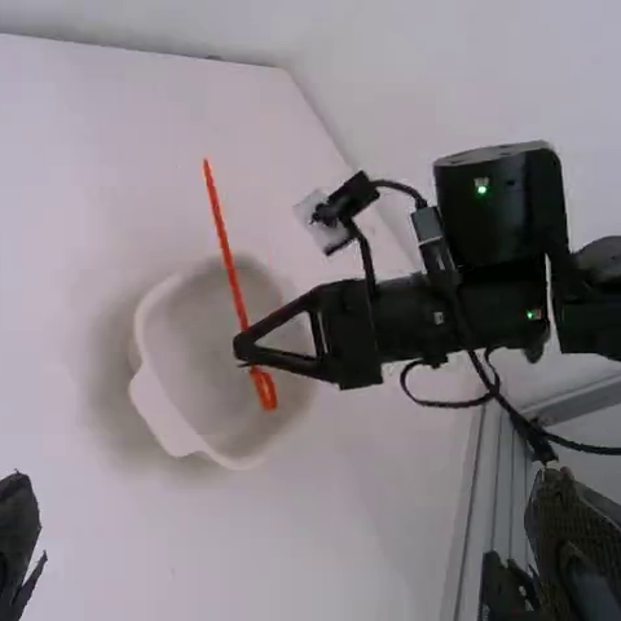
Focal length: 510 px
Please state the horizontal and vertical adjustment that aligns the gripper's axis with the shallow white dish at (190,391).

Left by 7.0 centimeters, down by 14.9 centimeters.

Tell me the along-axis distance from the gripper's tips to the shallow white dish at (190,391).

About 25.1 centimeters.

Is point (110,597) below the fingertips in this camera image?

Yes.

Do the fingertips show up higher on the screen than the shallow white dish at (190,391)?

No.

